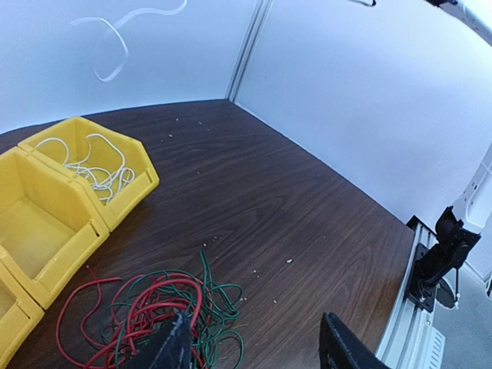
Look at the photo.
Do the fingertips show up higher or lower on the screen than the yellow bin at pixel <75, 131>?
lower

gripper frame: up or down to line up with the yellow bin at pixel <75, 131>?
up

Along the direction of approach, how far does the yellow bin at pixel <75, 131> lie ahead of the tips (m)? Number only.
0.286

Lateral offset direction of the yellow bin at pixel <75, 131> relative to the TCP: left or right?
left

